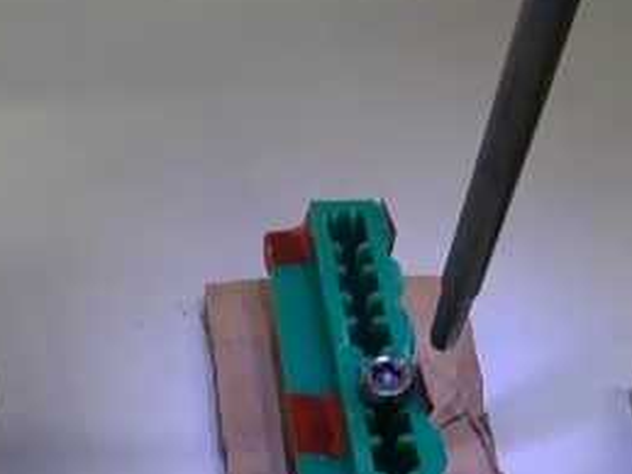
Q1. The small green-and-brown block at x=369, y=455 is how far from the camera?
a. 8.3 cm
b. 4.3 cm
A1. a

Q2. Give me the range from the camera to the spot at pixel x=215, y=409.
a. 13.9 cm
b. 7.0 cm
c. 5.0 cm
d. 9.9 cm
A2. d

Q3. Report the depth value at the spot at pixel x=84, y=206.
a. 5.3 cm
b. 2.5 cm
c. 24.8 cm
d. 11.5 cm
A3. d

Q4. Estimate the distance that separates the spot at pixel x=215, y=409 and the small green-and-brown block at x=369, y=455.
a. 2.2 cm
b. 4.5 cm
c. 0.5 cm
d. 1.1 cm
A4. a

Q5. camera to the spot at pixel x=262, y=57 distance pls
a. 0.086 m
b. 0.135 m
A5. b

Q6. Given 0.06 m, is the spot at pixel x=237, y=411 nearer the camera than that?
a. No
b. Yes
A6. a

